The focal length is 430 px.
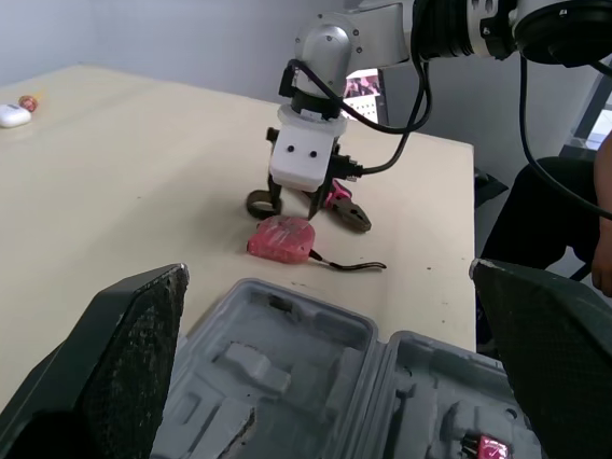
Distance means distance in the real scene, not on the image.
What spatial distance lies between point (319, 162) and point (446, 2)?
0.468 feet

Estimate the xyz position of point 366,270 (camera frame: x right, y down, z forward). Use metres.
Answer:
(0.057, 0.039, 0.398)

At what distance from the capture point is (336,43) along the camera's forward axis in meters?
0.34

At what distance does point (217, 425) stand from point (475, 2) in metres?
0.32

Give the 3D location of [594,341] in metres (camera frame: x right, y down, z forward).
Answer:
(0.042, 0.016, 0.063)

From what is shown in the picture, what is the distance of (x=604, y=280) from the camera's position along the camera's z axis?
0.67 metres

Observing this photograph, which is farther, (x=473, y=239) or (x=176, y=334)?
(x=473, y=239)

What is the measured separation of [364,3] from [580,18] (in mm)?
153

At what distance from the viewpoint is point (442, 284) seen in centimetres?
39.0

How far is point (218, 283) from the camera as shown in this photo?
362 millimetres

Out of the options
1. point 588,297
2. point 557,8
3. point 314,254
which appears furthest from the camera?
point 314,254

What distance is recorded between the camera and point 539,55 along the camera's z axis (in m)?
0.27

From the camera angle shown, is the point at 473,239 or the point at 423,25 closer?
the point at 423,25

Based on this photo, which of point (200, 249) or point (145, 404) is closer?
point (145, 404)

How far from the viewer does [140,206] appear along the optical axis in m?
0.45

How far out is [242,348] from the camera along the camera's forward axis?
296 millimetres

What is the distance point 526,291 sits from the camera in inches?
3.17

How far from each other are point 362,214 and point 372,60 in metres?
0.16

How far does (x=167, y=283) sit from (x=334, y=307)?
0.25 metres

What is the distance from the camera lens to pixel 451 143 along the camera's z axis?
692mm

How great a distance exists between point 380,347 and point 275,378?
0.08 meters

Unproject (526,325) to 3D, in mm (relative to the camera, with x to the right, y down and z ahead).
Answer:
(41, 18, 80)

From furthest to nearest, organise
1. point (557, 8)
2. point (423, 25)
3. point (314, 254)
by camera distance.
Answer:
point (314, 254) → point (423, 25) → point (557, 8)
